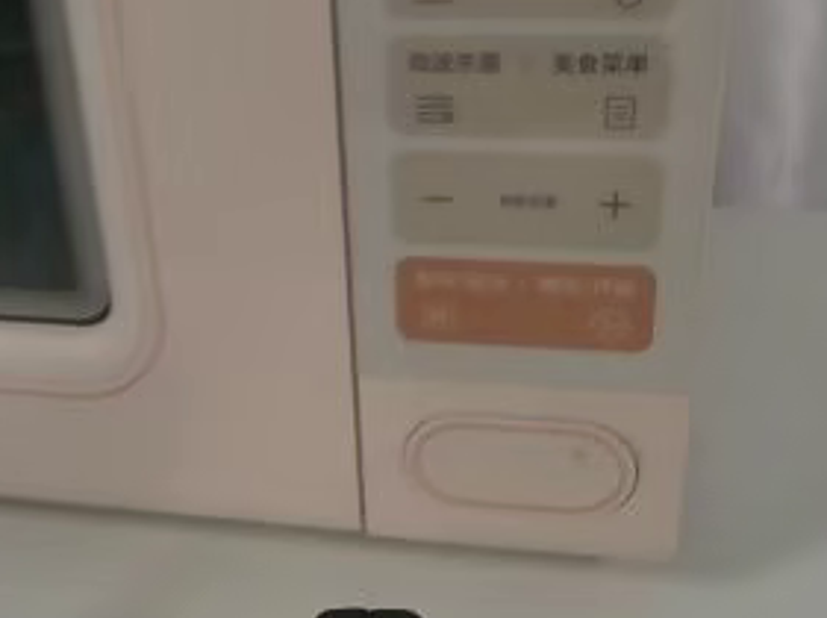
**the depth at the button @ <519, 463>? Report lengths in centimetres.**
28.9cm

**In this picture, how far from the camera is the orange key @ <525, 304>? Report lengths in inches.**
10.5in

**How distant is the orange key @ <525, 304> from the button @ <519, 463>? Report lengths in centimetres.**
4.6cm

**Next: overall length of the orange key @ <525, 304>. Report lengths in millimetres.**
59mm

